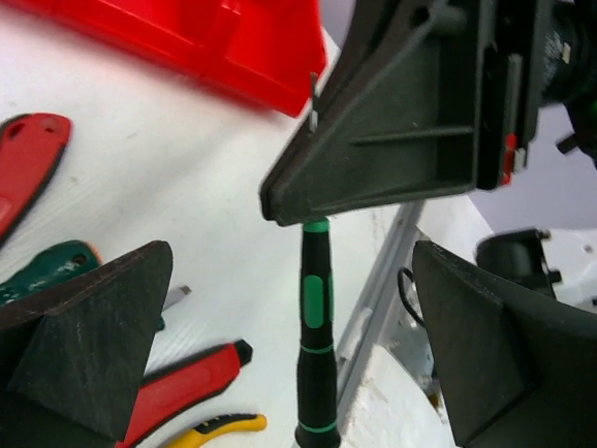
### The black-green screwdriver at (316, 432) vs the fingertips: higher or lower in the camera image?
lower

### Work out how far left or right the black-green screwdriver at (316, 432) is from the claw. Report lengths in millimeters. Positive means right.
10

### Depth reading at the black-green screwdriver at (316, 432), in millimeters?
146

